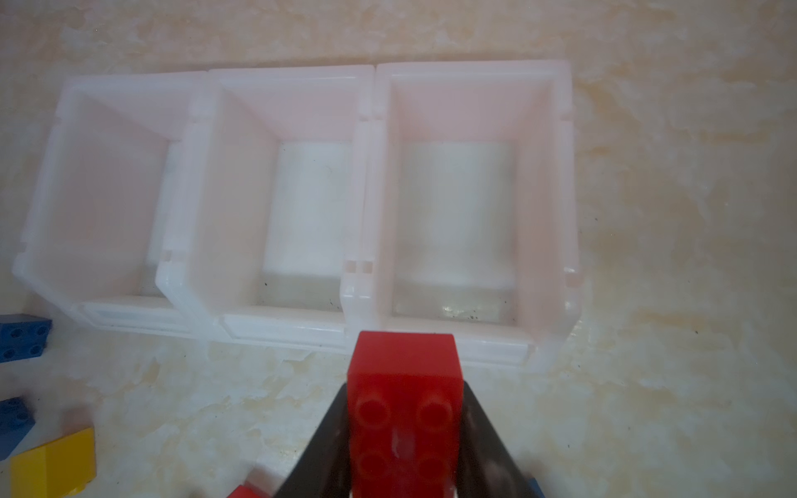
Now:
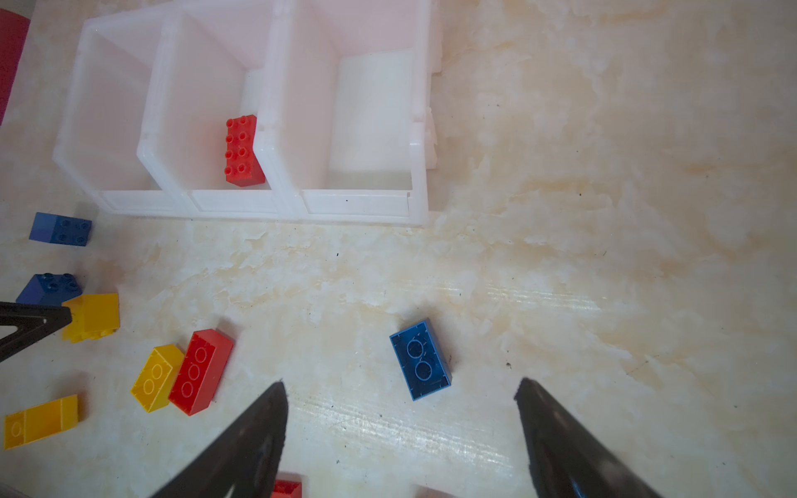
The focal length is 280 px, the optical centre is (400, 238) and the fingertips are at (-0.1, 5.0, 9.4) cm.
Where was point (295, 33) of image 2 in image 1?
[389, 142]
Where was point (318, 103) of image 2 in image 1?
[394, 207]
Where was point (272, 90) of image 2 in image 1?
[364, 216]
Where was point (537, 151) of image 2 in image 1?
[644, 277]
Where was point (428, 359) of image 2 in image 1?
out of view
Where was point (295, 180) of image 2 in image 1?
[381, 321]
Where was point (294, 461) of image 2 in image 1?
out of view
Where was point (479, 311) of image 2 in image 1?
[592, 467]
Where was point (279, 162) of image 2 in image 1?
[372, 310]
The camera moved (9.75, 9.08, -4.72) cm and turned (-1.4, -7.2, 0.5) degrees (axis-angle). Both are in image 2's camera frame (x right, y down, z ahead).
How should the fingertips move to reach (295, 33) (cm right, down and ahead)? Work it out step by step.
Match in image 1: (389, 142)
Lens distortion: small
Corrected for the turn = (389, 142) rotated by (1.4, 7.2, -0.5) degrees = (423, 134)
Parallax in x = 423 - 295 = 128 px
Pixels from centre = 423 - 400 = 23 px
Depth = (focal length * move right - pixels from centre * move ahead) / parallax = (280 * 9.75 - 23 * (-4.72)) / 128 = (2730 - (-108.56)) / 128 = 2838.56 / 128 = 22.2 cm
Right of the camera ≈ -8.4 cm
Down from the camera ≈ -15.2 cm
Offset = (right, down, depth) - fingertips = (-8.4, -15.2, 22.2) - (-0.1, 5.0, 9.4) = (-8.3, -20.2, 12.8) cm
Would the fingertips close on that exact spot? no
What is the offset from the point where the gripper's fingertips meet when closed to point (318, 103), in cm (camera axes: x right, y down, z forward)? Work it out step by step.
Match in image 1: (394, 207)
Lens distortion: small
Corrected for the turn = (394, 207) rotated by (1.4, 7.2, -0.5) degrees = (429, 200)
Parallax in x = 429 - 318 = 111 px
Pixels from centre = 429 - 400 = 29 px
Depth = (focal length * move right - pixels from centre * move ahead) / parallax = (280 * 9.75 - 29 * (-4.72)) / 111 = (2730 - (-136.88)) / 111 = 2866.88 / 111 = 25.8 cm
Right of the camera ≈ -7.7 cm
Down from the camera ≈ -11.8 cm
Offset = (right, down, depth) - fingertips = (-7.7, -11.8, 25.8) - (-0.1, 5.0, 9.4) = (-7.6, -16.8, 16.4) cm
Would the fingertips close on that exact spot? no
